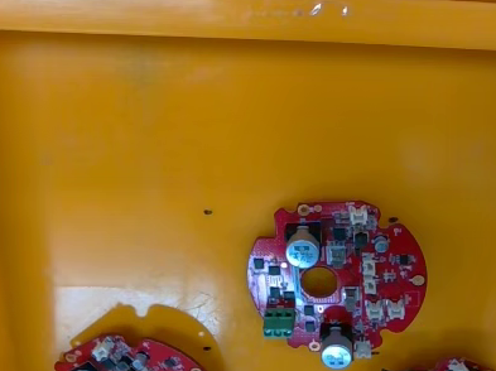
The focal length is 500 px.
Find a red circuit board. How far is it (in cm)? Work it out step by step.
Pixel: (390, 282)
Opposite edges: (248, 278), (425, 278)
Apparent size = 425 - 248 = 177 px
Physical size ≈ 9.0 cm
Depth = focal length * physical size / apparent size = 500 * 9.0 / 177 = 25.4 cm
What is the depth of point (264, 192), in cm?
24.6
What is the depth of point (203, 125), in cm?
23.2
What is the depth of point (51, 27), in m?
0.15
